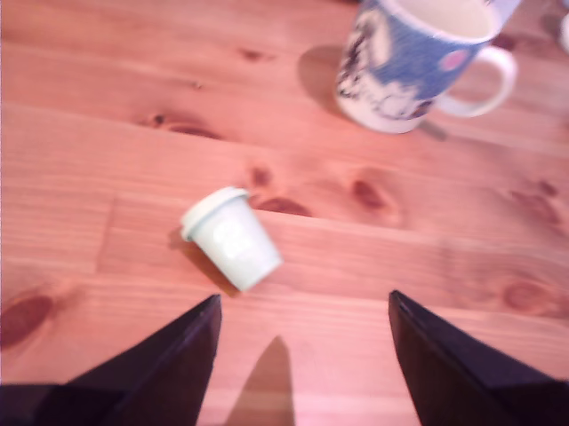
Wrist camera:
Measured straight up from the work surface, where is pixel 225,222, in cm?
2.7
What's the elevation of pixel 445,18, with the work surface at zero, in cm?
5.8
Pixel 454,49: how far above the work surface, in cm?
7.3
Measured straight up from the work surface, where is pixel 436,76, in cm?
5.4
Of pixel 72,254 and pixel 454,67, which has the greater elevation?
pixel 454,67
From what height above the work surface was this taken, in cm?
18.2
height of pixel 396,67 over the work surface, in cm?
5.1
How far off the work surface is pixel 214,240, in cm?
2.2
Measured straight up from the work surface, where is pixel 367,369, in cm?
0.0
